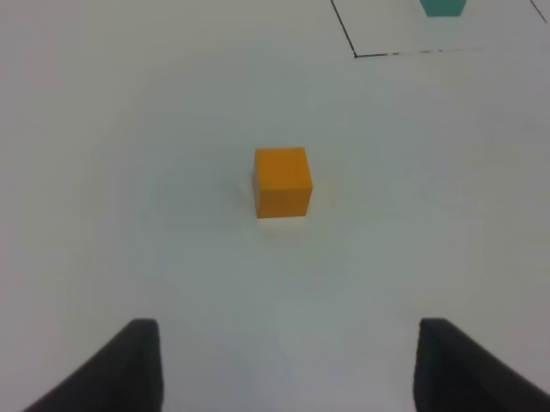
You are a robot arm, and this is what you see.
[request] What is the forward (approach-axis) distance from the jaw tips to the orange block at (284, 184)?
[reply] 259 millimeters
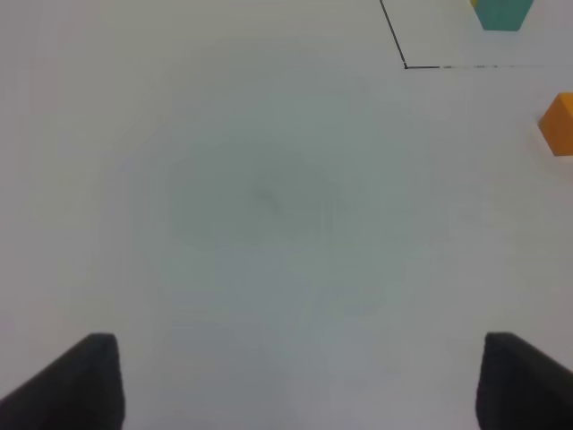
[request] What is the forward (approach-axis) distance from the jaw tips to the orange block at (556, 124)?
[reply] 373 millimeters
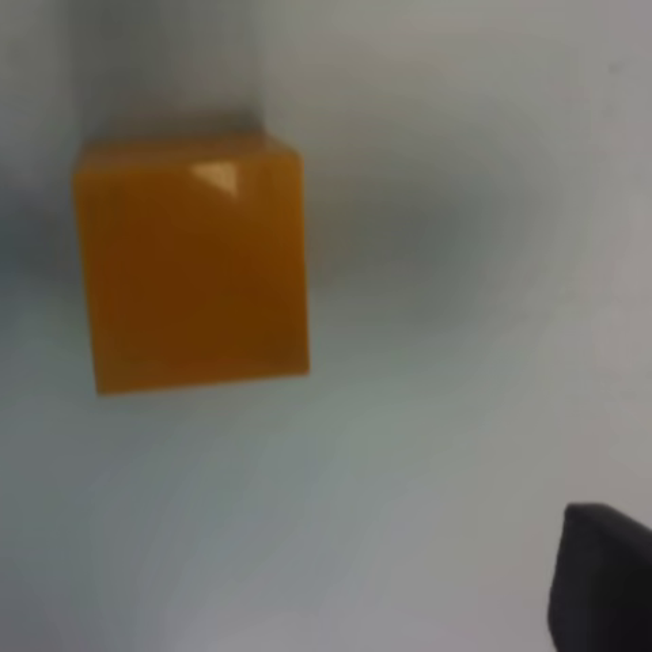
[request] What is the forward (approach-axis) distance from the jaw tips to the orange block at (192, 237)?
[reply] 38 millimeters
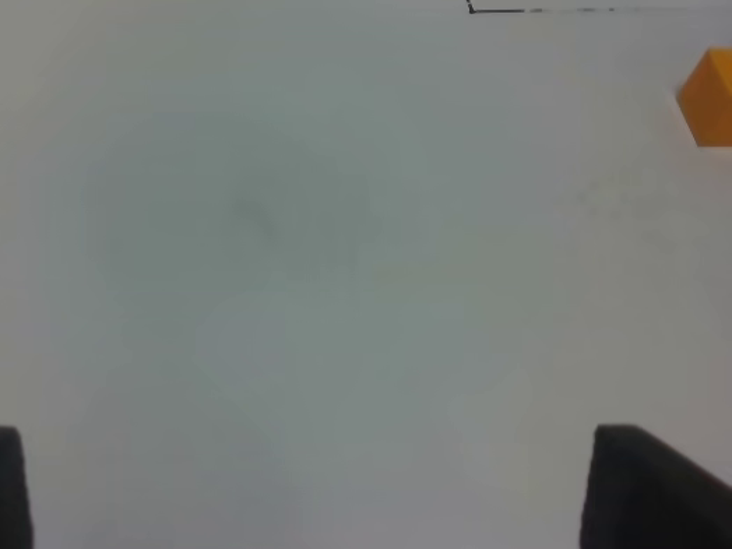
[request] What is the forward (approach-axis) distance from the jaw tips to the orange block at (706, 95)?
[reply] 375 millimeters
